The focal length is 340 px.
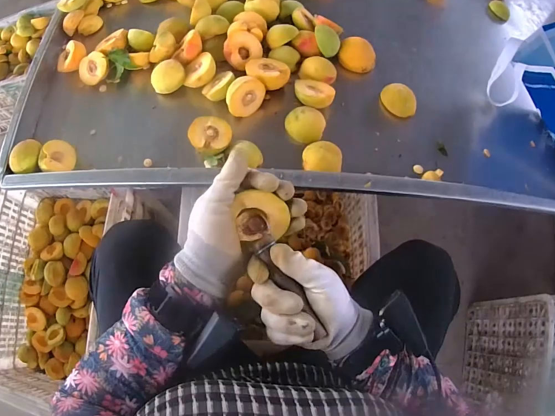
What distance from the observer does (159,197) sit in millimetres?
613

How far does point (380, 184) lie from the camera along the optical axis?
0.436 metres

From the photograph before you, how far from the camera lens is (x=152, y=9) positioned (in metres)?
0.603

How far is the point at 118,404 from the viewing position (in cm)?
27.3

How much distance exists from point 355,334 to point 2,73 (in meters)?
1.214

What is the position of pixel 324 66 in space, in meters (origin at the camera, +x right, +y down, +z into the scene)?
(0.085, -0.230, 0.526)

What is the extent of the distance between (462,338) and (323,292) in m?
0.774

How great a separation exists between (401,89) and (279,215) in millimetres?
336

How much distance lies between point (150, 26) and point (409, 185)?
54.5 cm

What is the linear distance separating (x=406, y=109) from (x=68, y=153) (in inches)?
21.43

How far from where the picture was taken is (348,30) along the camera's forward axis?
23.77 inches

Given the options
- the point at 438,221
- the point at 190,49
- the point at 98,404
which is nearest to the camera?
the point at 98,404

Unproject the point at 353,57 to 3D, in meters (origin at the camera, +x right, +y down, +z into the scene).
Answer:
(0.139, -0.254, 0.536)

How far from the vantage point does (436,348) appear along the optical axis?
431 millimetres

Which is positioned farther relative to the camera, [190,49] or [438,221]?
[438,221]

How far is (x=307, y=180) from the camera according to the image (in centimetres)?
43.4

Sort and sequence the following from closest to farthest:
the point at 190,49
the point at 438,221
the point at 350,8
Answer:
the point at 190,49
the point at 350,8
the point at 438,221

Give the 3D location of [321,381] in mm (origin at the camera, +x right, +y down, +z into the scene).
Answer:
(66, 218, 399)

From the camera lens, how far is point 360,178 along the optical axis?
439 millimetres

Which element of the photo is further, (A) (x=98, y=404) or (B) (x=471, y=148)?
(B) (x=471, y=148)

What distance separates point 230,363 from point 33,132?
0.521 meters

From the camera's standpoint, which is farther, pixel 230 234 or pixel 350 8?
pixel 350 8

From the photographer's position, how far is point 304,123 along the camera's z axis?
0.485 metres
